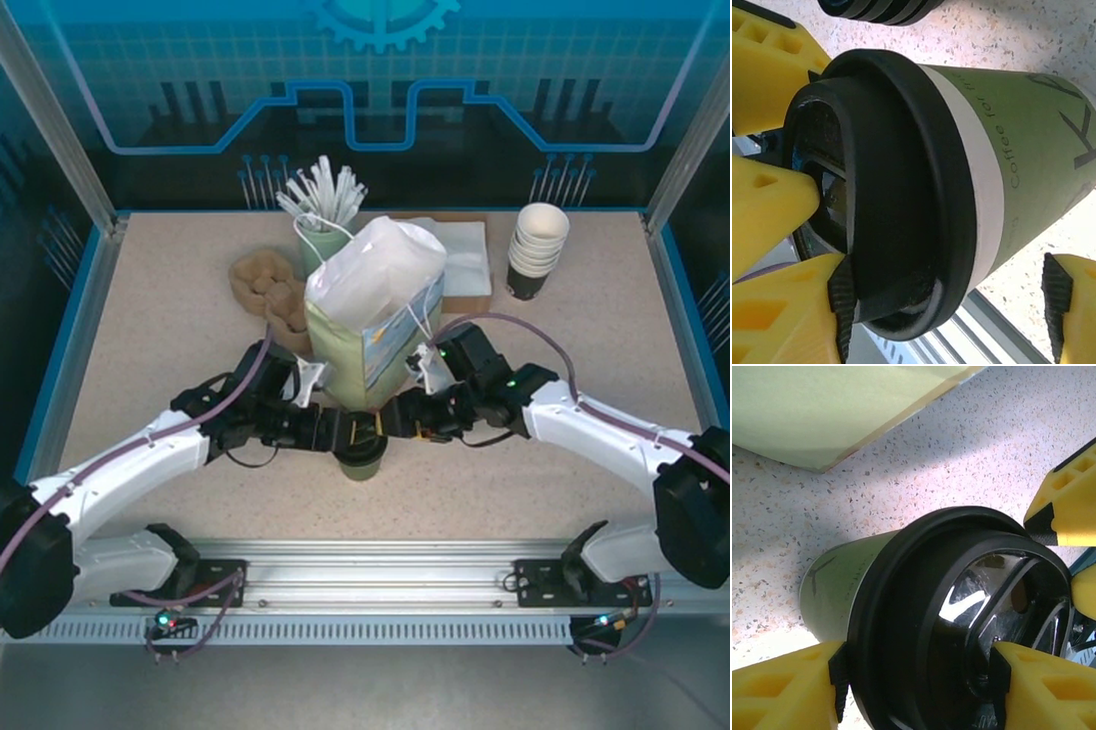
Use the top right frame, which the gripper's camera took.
Distance, please: fingertips to the cup at (1044, 141). Use mm. Reply in plain English.
It measures 54 millimetres.
